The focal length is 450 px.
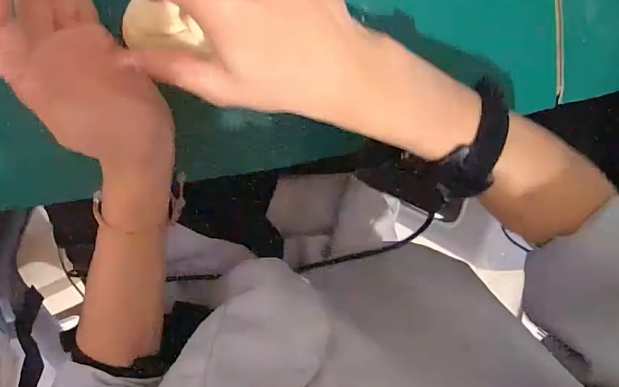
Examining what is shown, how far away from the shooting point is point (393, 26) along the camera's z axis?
0.327 m

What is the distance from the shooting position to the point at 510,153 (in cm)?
25.1

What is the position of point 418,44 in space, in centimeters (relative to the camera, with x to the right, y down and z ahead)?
(9.0, -11.2, 33.8)

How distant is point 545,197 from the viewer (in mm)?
270

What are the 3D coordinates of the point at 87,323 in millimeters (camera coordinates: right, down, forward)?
(-145, 94, 274)

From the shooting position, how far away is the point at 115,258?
9.96 inches

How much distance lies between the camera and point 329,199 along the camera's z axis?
1.589ft

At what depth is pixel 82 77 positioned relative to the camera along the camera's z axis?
0.191m

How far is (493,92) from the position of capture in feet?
1.246

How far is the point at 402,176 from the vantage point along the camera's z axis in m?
0.299

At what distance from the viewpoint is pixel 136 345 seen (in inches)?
11.23
